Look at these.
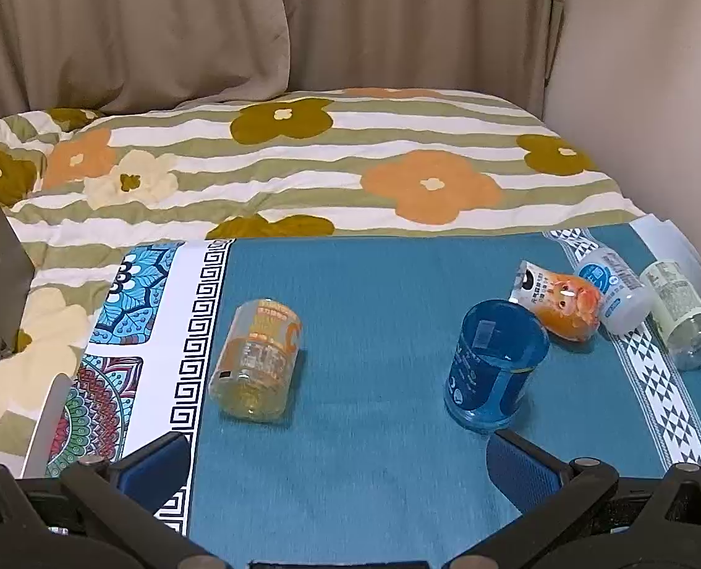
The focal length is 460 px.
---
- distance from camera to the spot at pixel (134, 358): 15.5 inches.
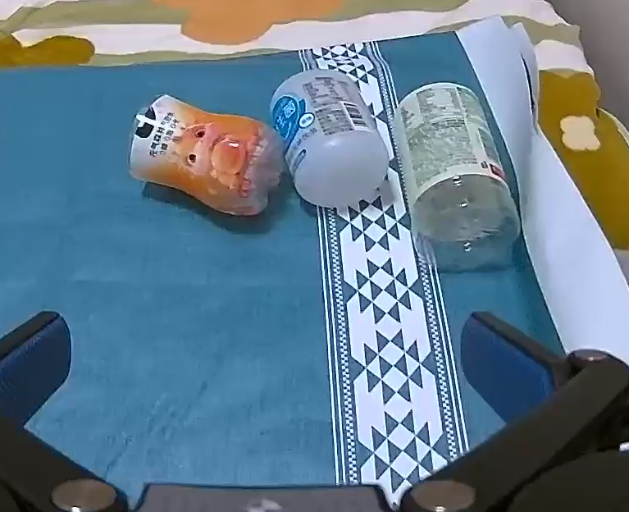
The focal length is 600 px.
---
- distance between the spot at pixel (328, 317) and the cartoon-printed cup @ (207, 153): 4.7 inches.
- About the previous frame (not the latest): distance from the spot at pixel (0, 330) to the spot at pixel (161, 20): 42.4 inches.
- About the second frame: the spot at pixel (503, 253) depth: 14.4 inches.
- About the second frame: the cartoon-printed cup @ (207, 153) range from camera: 13.8 inches.
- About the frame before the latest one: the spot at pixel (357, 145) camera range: 42.1 inches.
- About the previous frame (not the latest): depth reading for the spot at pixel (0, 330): 23.0 inches.
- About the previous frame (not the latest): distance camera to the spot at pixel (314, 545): 11.0 inches.
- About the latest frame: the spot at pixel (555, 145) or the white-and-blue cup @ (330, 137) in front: The white-and-blue cup @ (330, 137).
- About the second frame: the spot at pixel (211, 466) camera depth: 11.8 inches.
